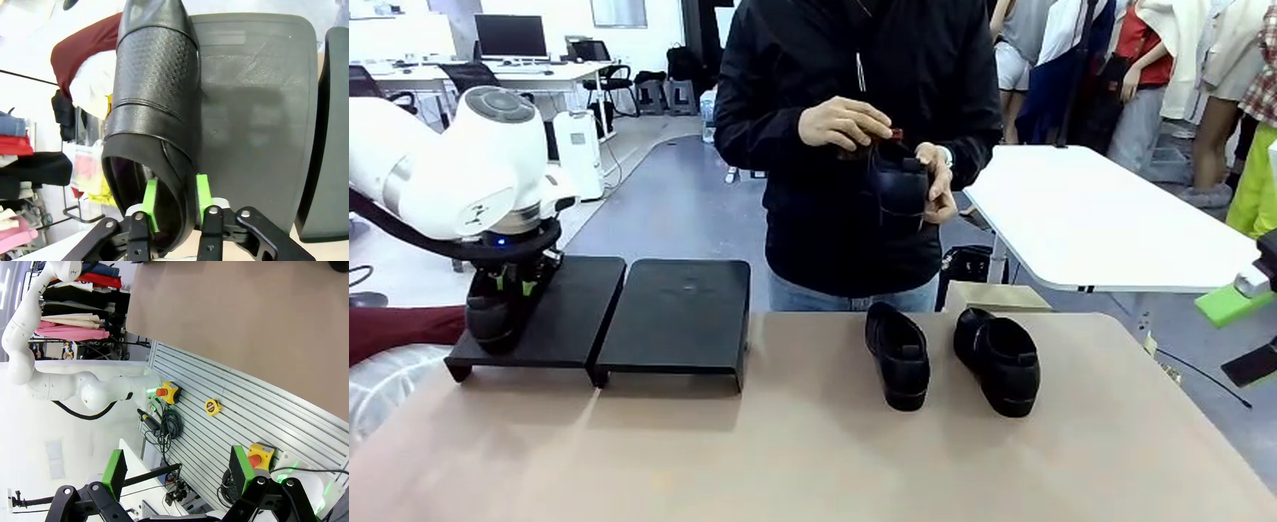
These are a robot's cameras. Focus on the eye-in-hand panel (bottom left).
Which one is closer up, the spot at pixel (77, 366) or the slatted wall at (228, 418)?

The slatted wall at (228, 418).

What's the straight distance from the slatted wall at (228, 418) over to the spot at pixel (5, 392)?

~1.83 meters.

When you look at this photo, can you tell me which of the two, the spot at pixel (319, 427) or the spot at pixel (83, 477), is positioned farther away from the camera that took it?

The spot at pixel (83, 477).

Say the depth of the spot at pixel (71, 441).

~1.92 meters.

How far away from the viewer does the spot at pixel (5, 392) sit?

~1.32 meters.

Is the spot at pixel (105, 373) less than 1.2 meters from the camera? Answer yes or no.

No.

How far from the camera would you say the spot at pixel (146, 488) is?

~1.00 meters.

